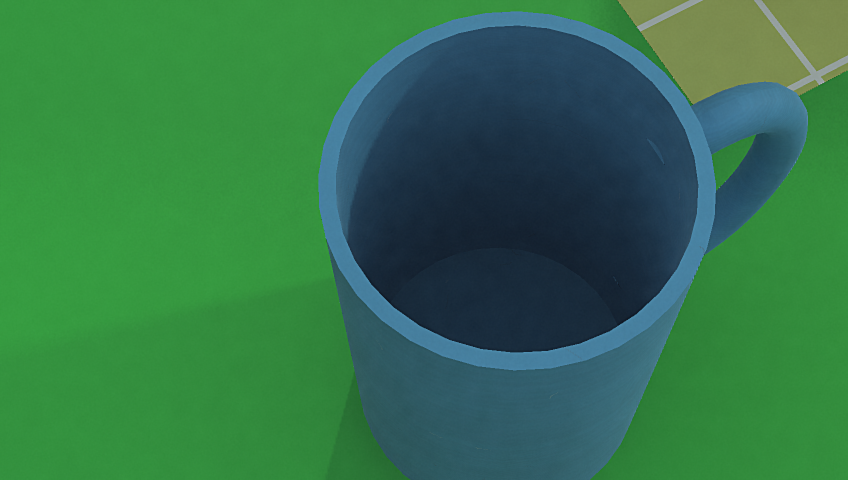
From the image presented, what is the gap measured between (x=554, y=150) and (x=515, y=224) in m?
0.042

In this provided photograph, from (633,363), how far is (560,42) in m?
0.060

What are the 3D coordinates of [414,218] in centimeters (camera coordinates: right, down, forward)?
(-0.2, -0.5, 30.8)

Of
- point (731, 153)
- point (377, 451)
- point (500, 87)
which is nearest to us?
point (500, 87)

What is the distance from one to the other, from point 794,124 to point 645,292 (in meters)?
0.050

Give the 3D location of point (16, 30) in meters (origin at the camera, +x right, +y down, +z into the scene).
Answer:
(-0.111, -0.057, 0.374)

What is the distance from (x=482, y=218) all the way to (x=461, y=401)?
0.291 feet

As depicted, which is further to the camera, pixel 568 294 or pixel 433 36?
pixel 568 294

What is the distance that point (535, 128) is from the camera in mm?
282

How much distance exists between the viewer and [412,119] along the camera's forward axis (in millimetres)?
266

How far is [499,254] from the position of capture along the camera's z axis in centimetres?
34.0

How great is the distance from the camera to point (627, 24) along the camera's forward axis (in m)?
0.371

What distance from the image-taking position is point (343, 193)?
9.77 inches

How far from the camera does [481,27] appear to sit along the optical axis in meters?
0.247

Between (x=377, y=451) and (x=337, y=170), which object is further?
(x=377, y=451)

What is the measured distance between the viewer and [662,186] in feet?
0.855

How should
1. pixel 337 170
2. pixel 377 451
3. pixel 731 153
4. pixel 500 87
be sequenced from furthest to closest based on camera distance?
pixel 731 153, pixel 377 451, pixel 500 87, pixel 337 170

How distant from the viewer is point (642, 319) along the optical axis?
0.224 metres

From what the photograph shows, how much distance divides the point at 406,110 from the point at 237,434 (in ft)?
0.347

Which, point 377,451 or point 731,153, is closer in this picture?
point 377,451

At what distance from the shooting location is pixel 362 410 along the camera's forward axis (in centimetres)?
32.9

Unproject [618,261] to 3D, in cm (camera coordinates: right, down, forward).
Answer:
(4.4, 0.5, 30.9)
